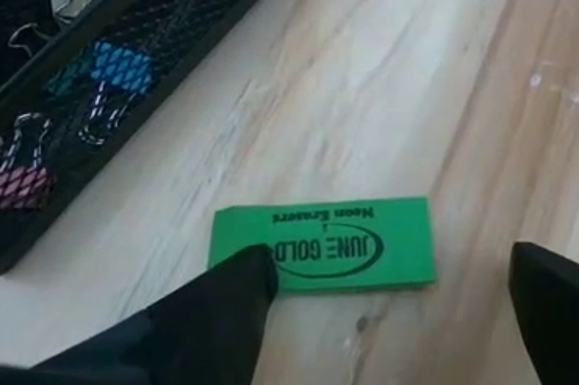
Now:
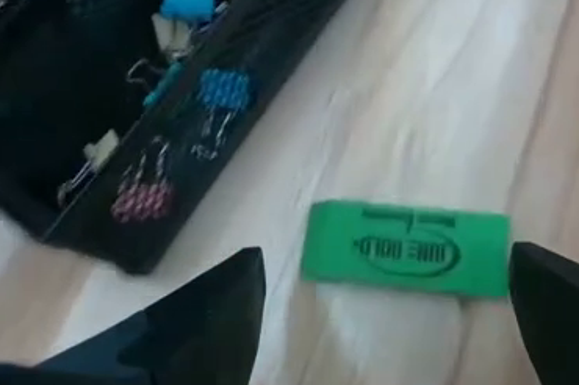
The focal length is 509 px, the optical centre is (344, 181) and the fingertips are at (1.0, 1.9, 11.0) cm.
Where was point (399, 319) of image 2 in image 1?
[299, 331]
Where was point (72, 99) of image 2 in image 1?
out of view
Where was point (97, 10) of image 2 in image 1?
out of view
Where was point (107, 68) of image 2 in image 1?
out of view
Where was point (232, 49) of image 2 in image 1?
[131, 21]
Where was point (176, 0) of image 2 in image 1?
out of view
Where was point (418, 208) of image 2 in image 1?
[333, 204]
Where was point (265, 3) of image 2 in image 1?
out of view
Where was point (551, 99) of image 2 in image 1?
[474, 118]
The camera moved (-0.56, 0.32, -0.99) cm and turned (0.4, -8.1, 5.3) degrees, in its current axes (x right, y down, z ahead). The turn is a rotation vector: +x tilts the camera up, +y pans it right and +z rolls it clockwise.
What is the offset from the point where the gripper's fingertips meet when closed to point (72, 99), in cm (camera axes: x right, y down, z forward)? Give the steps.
Same point in image 1: out of view, so can't triangulate
Estimated depth ≈ 14.5 cm
Right of the camera = (x − centre x) × depth ÷ focal length = (72 − 344) × 14.5 ÷ 509 = -7.7 cm
Down from the camera = (y − centre y) × depth ÷ focal length = (99 − 181) × 14.5 ÷ 509 = -2.3 cm
Offset = (right, down, depth) − fingertips = (-7.7, -2.3, 14.5) − (1.0, 1.9, 11.0) = (-8.7, -4.2, 3.5) cm
If I closed now, would that point be between the fingertips? no
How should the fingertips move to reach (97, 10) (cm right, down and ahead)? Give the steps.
Same point in image 1: out of view, so can't triangulate
Estimated depth ≈ 14.6 cm
Right of the camera = (x − centre x) × depth ÷ focal length = (97 − 344) × 14.6 ÷ 509 = -7.1 cm
Down from the camera = (y − centre y) × depth ÷ focal length = (10 − 181) × 14.6 ÷ 509 = -4.9 cm
Offset = (right, down, depth) − fingertips = (-7.1, -4.9, 14.6) − (1.0, 1.9, 11.0) = (-8.1, -6.8, 3.6) cm
If I closed now, would that point be between the fingertips? no
